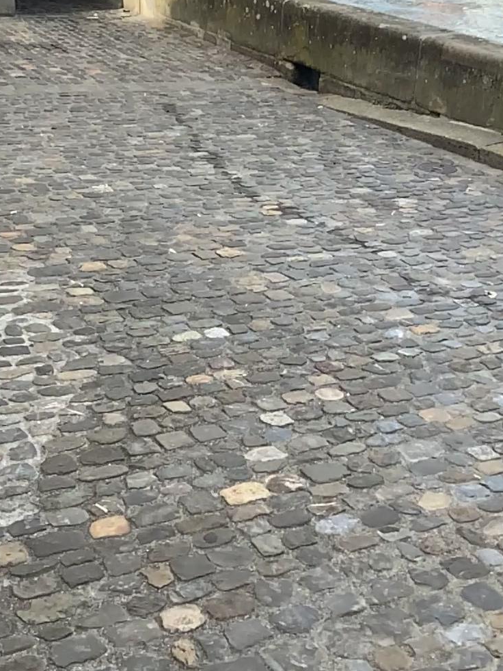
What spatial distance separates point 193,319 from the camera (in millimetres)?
3926

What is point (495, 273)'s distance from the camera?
4.63 metres

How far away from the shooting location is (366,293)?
14.1 ft

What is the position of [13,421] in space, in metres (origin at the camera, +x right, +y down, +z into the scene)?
(-0.68, 0.24, 3.13)

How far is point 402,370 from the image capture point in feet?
12.0

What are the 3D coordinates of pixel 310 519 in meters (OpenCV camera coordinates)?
(0.15, 0.46, 2.75)

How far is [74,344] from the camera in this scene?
3.65m

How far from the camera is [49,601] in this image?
2395mm

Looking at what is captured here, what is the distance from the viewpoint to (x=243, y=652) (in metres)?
2.28

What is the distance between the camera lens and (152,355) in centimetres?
362

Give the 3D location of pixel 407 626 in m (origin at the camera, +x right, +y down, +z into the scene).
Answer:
(0.34, 0.63, 2.39)

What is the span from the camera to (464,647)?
2.34 meters
